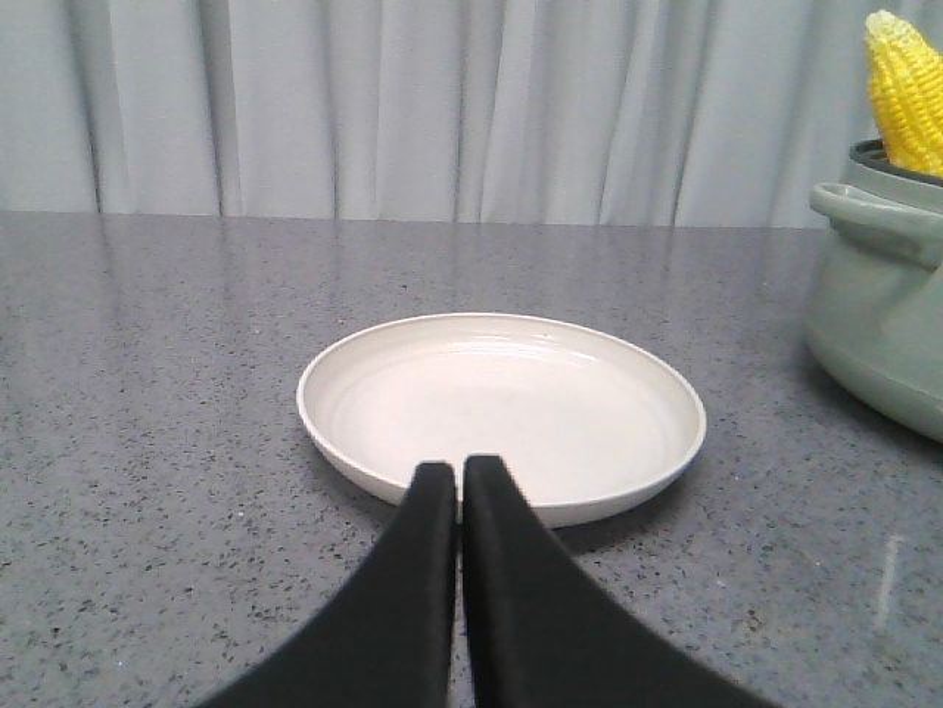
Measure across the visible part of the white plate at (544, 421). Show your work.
Physical span ≈ 18.8 cm
Opposite edges: (298, 385), (701, 445)
Span in pixels = sqrt((701 - 298)^2 + (445 - 385)^2) = 407 px
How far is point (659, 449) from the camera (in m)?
0.345
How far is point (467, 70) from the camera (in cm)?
75.3
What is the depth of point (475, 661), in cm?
10.0
